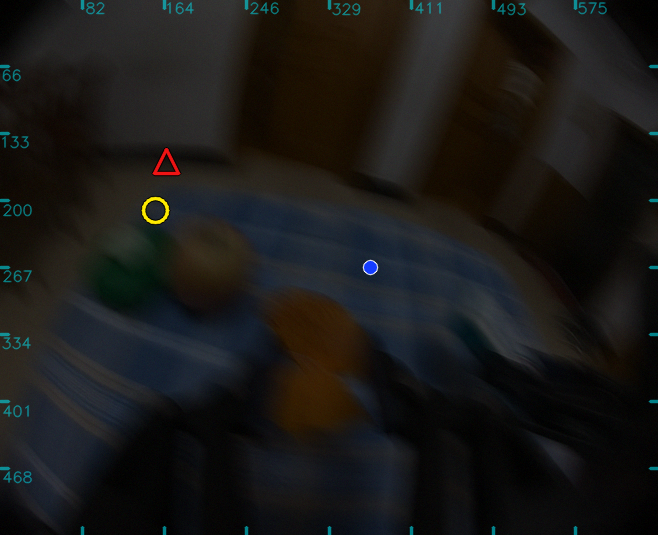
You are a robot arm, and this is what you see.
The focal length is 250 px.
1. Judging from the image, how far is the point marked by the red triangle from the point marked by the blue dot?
1943 millimetres
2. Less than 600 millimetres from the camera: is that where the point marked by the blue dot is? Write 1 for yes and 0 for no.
1
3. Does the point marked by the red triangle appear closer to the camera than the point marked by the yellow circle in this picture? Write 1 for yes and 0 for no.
0
